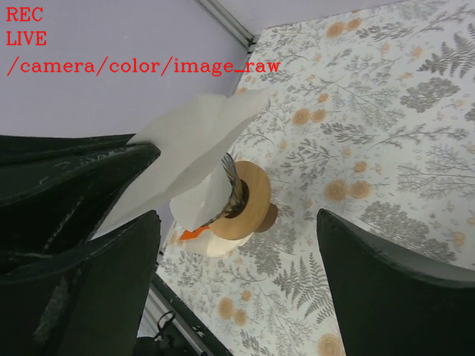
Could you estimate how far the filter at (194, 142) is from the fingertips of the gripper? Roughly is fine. 0.05 m.
